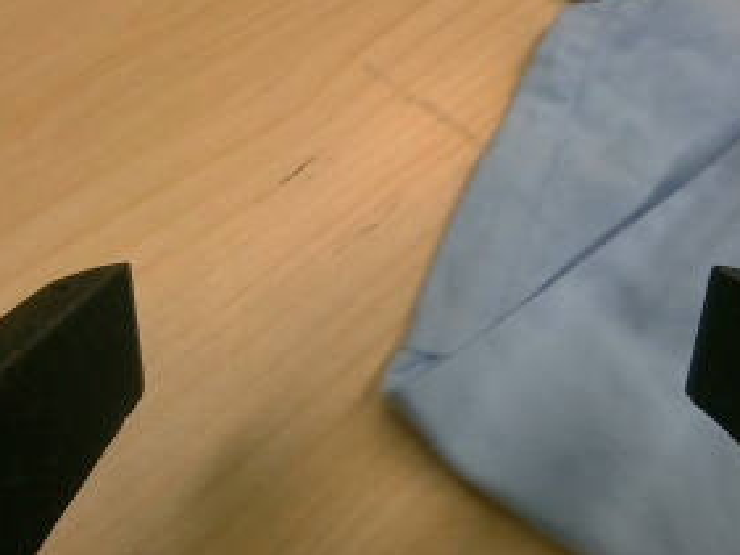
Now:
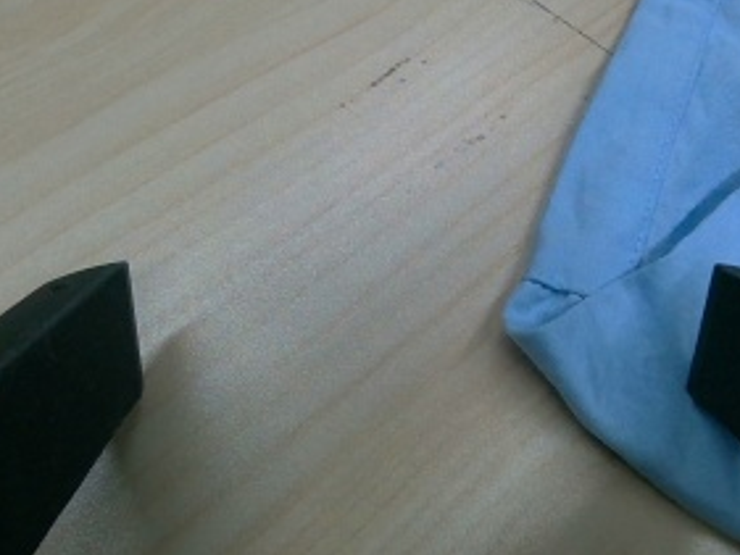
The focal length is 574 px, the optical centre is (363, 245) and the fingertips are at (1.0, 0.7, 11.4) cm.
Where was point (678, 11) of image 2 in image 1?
[539, 113]
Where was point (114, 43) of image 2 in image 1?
[62, 146]
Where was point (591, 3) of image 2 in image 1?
[472, 104]
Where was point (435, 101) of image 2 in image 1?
[337, 194]
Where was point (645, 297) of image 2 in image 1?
[500, 361]
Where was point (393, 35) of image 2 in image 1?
[304, 136]
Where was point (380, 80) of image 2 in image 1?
[291, 177]
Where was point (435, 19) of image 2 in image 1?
[340, 121]
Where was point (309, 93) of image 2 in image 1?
[230, 190]
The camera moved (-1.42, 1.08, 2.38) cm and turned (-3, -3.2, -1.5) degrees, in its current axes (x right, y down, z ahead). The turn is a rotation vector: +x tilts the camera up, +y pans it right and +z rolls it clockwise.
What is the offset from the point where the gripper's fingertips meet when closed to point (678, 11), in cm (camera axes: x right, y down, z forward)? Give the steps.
In image 1: (539, 113)
Lens distortion: small
Corrected for the turn = (539, 113) rotated by (3, 3.2, 1.5) degrees = (581, 83)
Parallax in x = 581 − 678 = -97 px
Pixels from centre = 581 − 363 = 218 px
Depth = (focal length × move right − pixels from centre × move ahead) / parallax = (574 × (-1.42) − 218 × 2.38) / (-97) = (-815.08 − 518.84) / (-97) = -1333.92 / (-97) = 13.8 cm
Right of the camera = (x − centre x) × depth / focal length = (678 − 363) × 13.8 / 574 = 7.6 cm
Down from the camera = (y − centre y) × depth / focal length = (11 − 245) × 13.8 / 574 = -5.6 cm
From the fingertips = (right, down, depth) − fingertips = (7.6, -5.6, 13.8) − (1.0, 0.7, 11.4) = (6.6, -6.3, 2.4) cm
Between the fingers? no
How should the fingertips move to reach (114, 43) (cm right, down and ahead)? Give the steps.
In image 1: (62, 146)
Lens distortion: small
Corrected for the turn = (62, 146) rotated by (3, 3.2, 1.5) degrees = (102, 111)
Parallax in y = 111 − 43 = 68 px
Pixels from centre = 111 − 245 = -134 px
Depth = (focal length × move down − pixels from centre × move ahead) / parallax = (574 × 1.08 − (-134) × 2.38) / 68 = (619.92 − (-318.92)) / 68 = 938.84 / 68 = 13.8 cm
Right of the camera = (x − centre x) × depth / focal length = (114 − 363) × 13.8 / 574 = -6.0 cm
Down from the camera = (y − centre y) × depth / focal length = (43 − 245) × 13.8 / 574 = -4.9 cm
From the fingertips = (right, down, depth) − fingertips = (-6.0, -4.9, 13.8) − (1.0, 0.7, 11.4) = (-7.0, -5.6, 2.4) cm
Between the fingers? no
